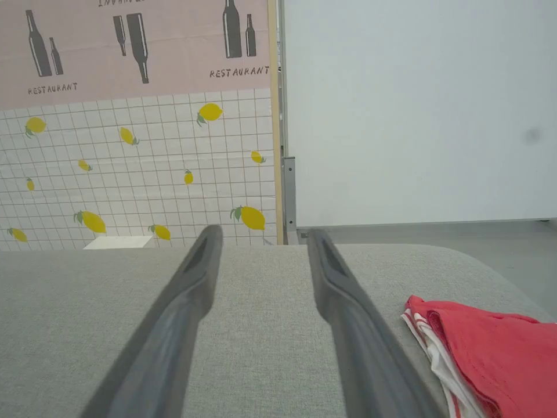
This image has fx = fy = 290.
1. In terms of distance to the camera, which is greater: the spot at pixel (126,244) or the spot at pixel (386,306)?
The spot at pixel (126,244) sits farther back.
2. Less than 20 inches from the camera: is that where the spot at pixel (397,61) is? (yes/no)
No
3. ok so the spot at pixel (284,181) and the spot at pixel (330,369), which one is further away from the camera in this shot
The spot at pixel (284,181) is deeper.
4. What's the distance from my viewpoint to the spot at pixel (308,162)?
I'd estimate 44 inches.
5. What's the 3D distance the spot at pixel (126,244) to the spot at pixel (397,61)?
Somewhere around 45 inches.
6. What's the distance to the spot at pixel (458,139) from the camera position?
It's roughly 43 inches from the lens.
